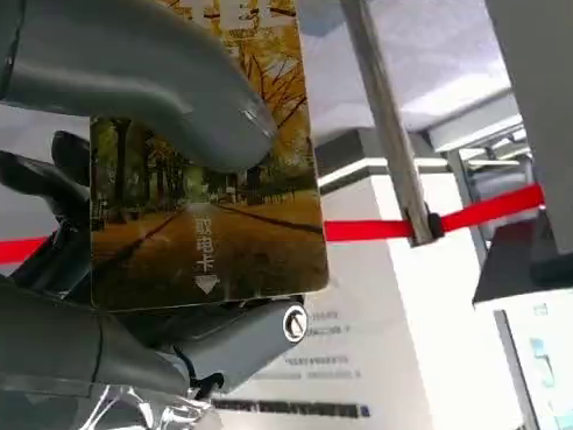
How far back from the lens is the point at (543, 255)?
87.8 centimeters
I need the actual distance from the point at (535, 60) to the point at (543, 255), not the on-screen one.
34.5 centimeters
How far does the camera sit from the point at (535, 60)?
90.8 centimeters
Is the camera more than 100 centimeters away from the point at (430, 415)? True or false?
True
